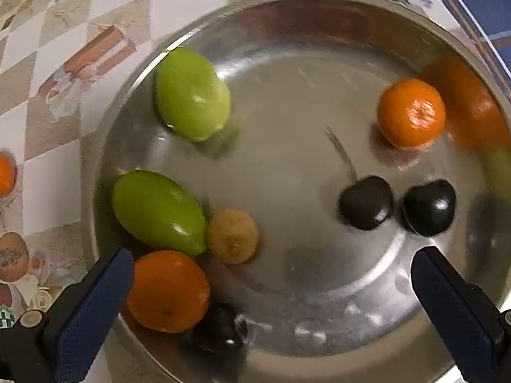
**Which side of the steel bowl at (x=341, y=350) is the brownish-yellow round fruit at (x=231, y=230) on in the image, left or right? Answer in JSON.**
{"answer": "left"}

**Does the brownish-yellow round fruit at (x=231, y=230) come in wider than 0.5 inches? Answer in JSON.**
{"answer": true}

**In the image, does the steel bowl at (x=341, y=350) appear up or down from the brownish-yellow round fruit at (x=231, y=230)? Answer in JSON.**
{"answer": "down"}

